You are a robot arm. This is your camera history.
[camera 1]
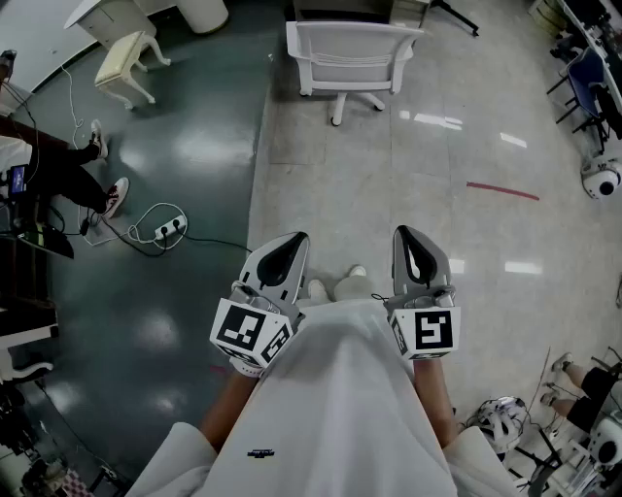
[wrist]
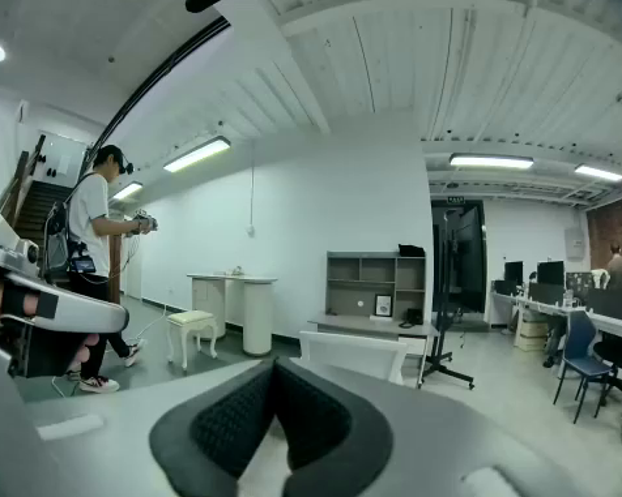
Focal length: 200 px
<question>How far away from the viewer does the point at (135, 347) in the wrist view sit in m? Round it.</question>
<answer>I'd say 1.2 metres.</answer>
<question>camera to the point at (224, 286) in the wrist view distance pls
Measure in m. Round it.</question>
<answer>Depth: 2.1 metres.</answer>
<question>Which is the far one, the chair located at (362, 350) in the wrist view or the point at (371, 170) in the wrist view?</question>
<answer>That's the point at (371, 170) in the wrist view.</answer>
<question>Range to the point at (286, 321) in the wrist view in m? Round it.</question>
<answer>Its depth is about 2.1 metres.</answer>
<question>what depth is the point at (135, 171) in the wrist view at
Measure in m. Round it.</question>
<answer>2.7 metres.</answer>
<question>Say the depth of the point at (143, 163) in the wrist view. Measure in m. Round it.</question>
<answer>The point at (143, 163) in the wrist view sits about 2.5 metres away.</answer>
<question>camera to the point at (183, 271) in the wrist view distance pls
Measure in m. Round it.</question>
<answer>Roughly 2.7 metres.</answer>
